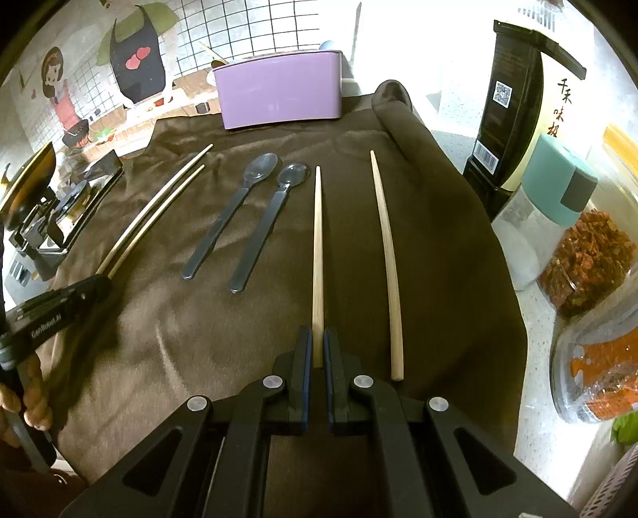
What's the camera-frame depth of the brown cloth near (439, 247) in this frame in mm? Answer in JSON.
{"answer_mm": 160}
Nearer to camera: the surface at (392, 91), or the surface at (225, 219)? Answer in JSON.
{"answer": "surface at (225, 219)"}
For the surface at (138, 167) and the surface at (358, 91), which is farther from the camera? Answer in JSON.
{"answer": "surface at (358, 91)"}
